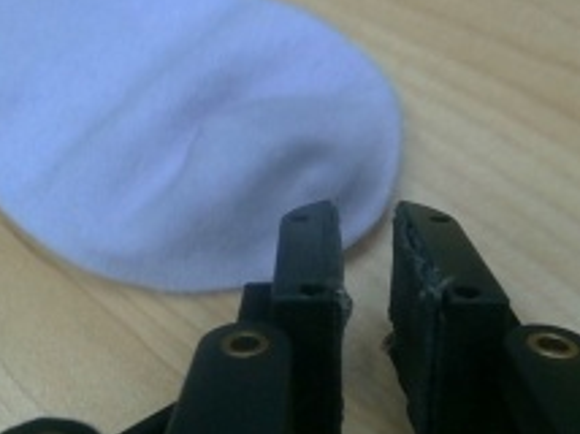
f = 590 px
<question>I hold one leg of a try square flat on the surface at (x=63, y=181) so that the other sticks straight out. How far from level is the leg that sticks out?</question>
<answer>86°</answer>
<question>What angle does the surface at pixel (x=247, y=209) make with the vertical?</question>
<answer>45°</answer>
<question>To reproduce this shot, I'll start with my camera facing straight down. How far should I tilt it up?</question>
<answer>27°</answer>
